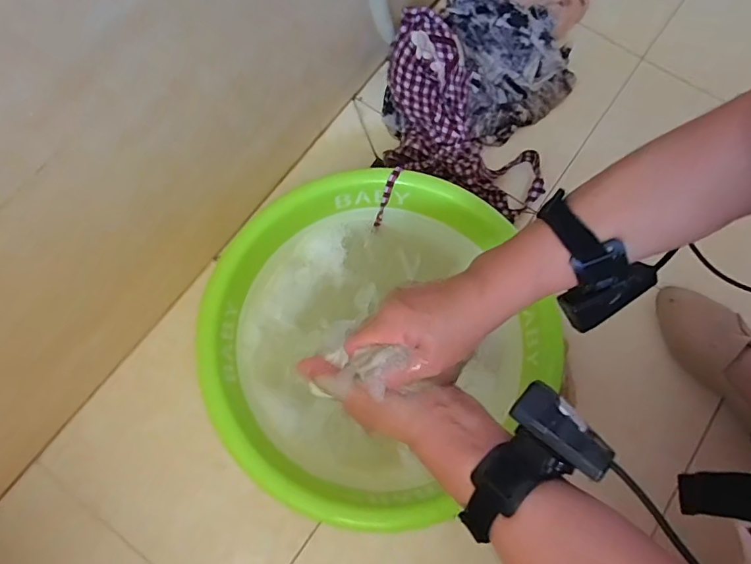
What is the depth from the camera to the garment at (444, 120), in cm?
59.9
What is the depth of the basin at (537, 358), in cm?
53.0
